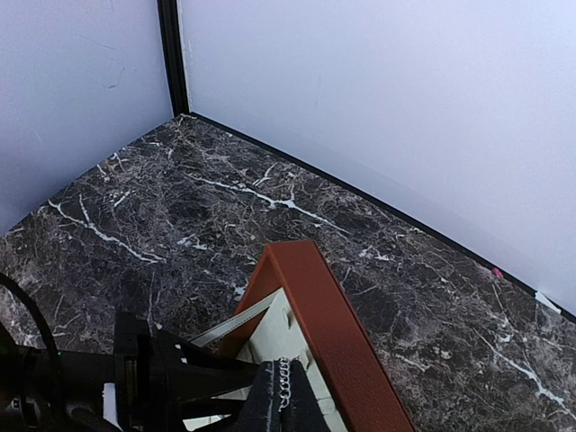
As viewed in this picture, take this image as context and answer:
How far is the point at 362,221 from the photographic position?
1.484 feet

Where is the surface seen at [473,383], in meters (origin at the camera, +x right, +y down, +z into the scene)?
(0.236, 0.203, 0.285)

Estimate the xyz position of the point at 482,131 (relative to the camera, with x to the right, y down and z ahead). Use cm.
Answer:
(26.4, -11.0, 33.1)

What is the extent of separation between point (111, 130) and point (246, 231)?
39.5cm

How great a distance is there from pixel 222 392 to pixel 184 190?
373 mm

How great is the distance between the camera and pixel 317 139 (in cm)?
51.9

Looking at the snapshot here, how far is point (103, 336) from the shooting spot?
312 mm

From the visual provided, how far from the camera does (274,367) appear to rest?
0.279ft

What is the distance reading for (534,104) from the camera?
0.869 feet

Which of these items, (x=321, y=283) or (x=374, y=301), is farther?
(x=374, y=301)

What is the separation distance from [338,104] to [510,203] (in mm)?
299

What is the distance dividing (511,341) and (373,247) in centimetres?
25.1

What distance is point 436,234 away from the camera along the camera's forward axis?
0.456 metres

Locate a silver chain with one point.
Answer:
(287, 371)

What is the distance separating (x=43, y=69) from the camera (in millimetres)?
379

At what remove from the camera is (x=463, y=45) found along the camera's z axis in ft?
0.933

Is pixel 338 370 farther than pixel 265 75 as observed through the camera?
No
